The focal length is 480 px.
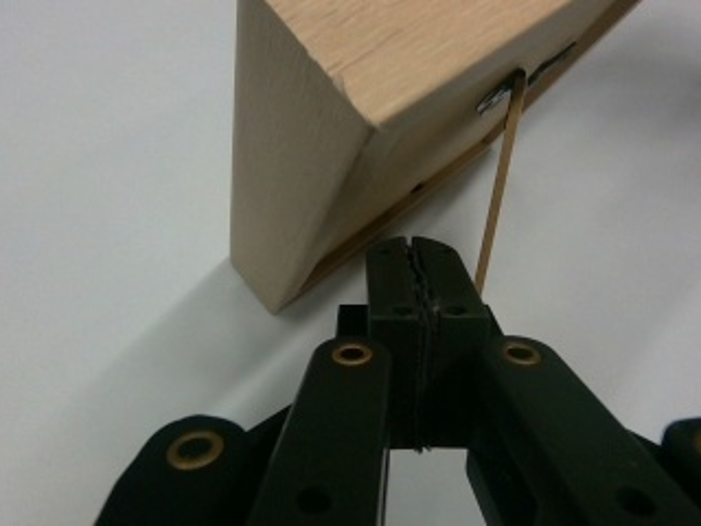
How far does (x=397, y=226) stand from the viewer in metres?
0.183

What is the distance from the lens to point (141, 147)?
0.686ft

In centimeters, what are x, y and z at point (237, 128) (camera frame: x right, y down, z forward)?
(-1.8, -2.2, 7.7)

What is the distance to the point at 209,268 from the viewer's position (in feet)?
0.572

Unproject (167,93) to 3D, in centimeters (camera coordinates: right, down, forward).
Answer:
(-8.8, -8.2, 22.9)

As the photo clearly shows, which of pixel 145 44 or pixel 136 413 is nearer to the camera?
pixel 136 413

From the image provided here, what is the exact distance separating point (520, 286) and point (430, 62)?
5.16 inches

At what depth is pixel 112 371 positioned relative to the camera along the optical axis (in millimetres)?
154

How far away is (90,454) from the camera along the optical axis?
0.139m

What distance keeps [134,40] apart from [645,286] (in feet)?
0.883

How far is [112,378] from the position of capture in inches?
6.00

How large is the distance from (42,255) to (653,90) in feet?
0.914

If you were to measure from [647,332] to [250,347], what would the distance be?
13.3 centimetres

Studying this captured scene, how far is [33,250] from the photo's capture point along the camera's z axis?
7.09 inches

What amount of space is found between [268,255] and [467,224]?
91 millimetres

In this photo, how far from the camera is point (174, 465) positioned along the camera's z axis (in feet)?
0.173

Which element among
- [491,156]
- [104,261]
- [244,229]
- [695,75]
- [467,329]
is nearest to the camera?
[467,329]

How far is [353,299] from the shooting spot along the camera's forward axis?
16.6cm

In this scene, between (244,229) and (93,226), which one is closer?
(244,229)

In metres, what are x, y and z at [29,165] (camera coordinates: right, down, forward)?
(-0.137, -0.042, 0.205)

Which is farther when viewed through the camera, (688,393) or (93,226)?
(93,226)

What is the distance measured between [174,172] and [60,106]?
0.252 feet

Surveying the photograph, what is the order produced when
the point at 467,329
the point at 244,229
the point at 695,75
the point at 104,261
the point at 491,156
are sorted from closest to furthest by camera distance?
the point at 467,329 < the point at 244,229 < the point at 104,261 < the point at 491,156 < the point at 695,75
